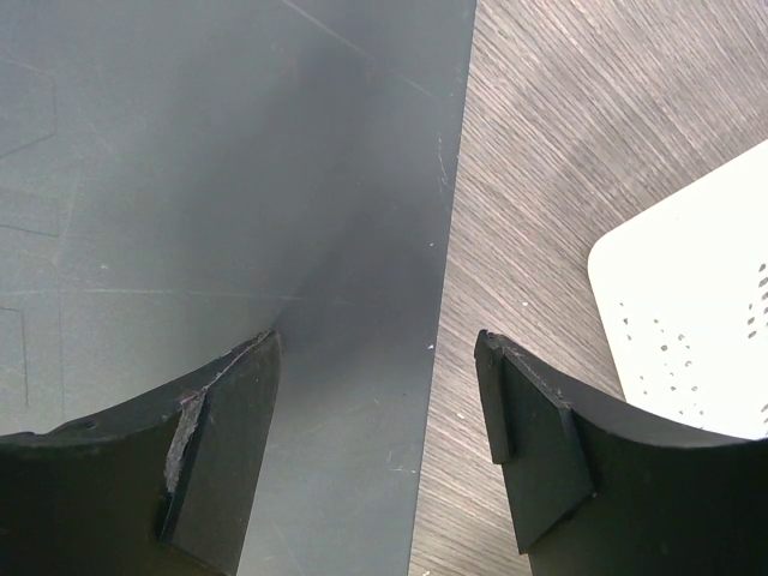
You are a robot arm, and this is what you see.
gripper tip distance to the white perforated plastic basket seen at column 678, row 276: 7.9in
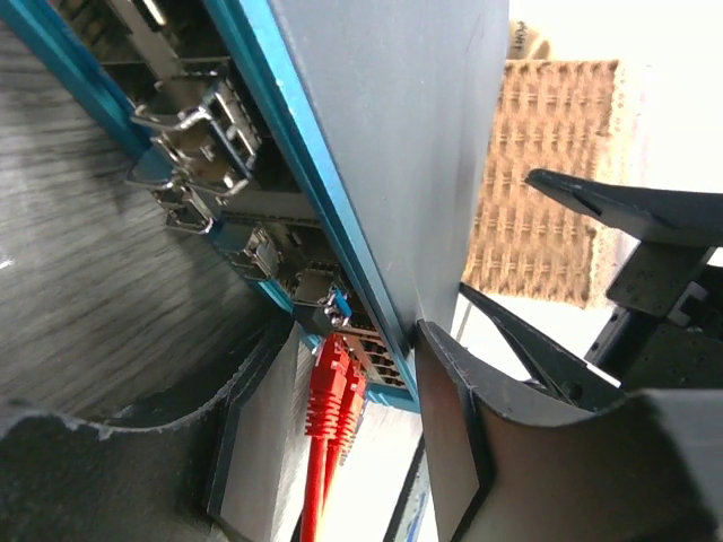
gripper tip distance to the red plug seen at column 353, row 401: 1.4in
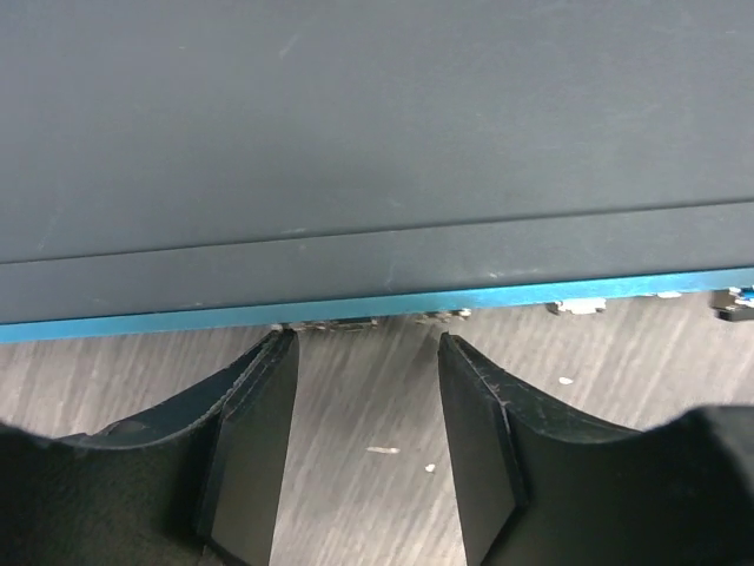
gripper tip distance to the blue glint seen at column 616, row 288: 2.9in
